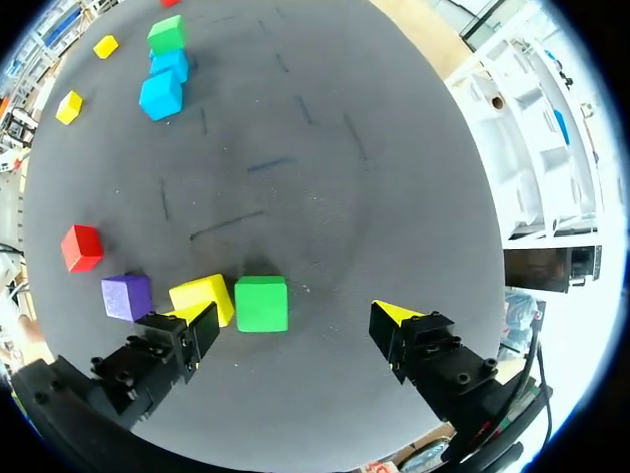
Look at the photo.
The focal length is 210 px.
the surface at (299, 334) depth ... 5.8 in
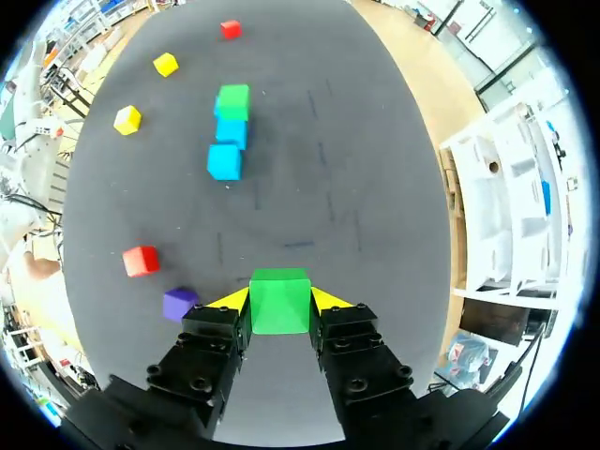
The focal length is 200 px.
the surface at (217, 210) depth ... 8.5 in
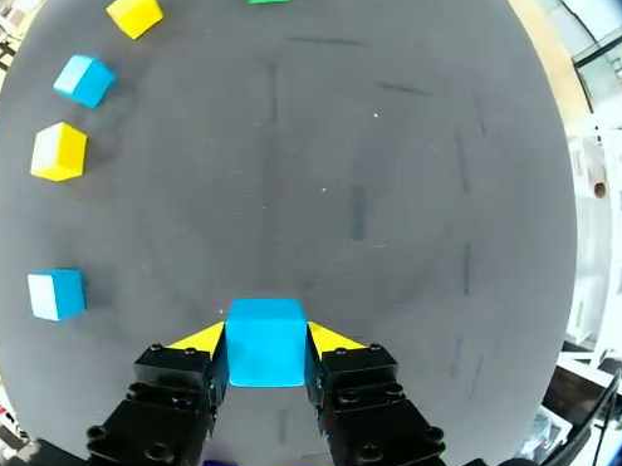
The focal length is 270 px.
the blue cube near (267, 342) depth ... 3.5 in
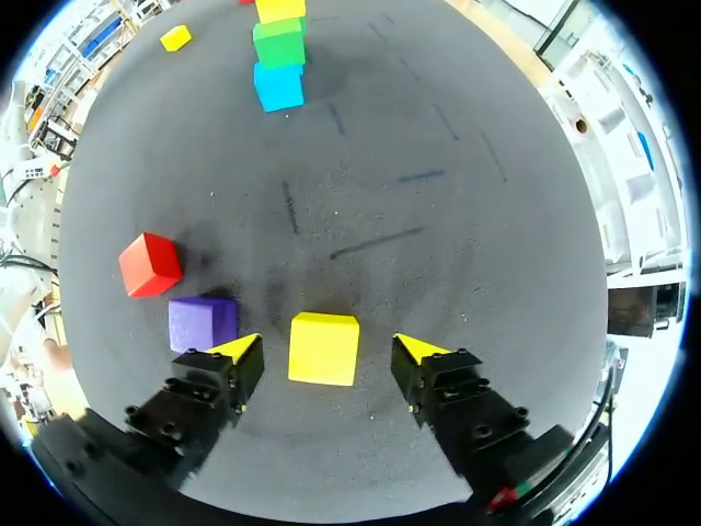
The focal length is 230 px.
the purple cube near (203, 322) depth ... 3.8 in
